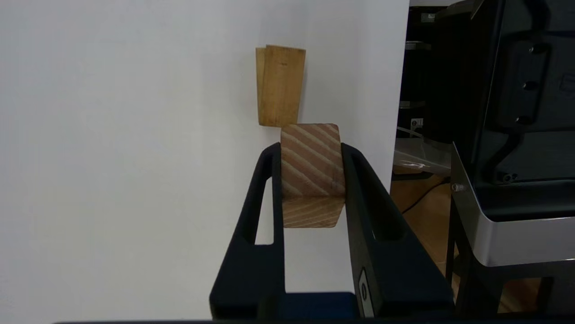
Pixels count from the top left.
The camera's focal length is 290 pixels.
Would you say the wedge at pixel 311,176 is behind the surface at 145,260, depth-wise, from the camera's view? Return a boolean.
false
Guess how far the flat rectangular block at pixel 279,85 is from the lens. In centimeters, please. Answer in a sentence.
The distance from the camera to the flat rectangular block at pixel 279,85 is 22.6 cm.
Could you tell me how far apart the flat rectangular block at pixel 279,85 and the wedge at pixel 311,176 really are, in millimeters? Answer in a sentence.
The direct distance between the flat rectangular block at pixel 279,85 and the wedge at pixel 311,176 works out to 134 mm.
